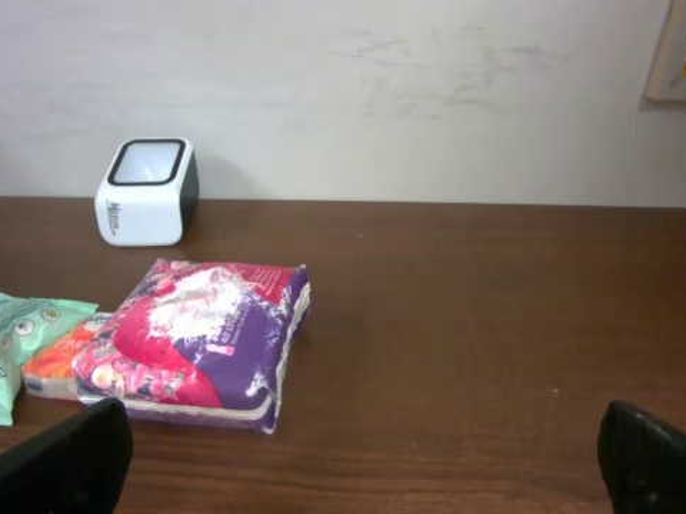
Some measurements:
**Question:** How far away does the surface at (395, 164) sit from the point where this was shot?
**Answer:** About 59.6 cm

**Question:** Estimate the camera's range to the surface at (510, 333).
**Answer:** About 38.2 cm

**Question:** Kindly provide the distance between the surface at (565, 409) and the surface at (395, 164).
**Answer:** About 37.2 cm

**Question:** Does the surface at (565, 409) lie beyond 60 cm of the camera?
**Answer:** No

